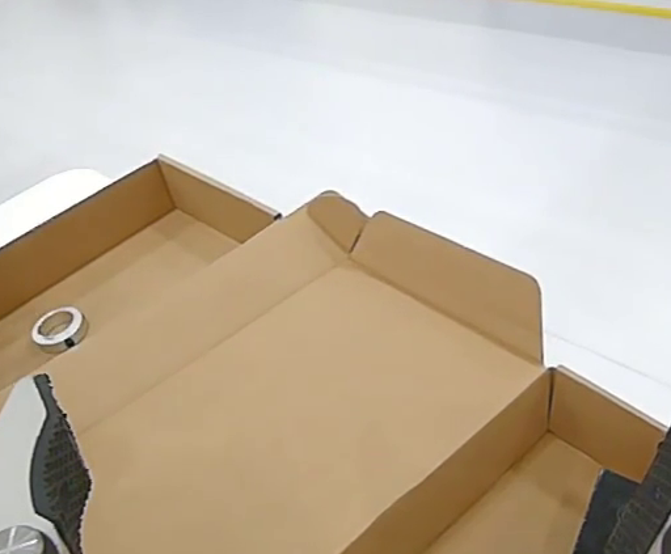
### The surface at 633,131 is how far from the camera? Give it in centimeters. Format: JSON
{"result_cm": 187.9}

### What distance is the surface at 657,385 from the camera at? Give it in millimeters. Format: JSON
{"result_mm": 1198}

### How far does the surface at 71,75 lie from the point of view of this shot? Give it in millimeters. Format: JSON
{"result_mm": 3244}

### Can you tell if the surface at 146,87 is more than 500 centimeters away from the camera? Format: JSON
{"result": false}

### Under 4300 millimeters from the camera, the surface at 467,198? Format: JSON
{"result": true}

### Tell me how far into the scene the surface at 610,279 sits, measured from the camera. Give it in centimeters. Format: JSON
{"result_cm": 145.0}

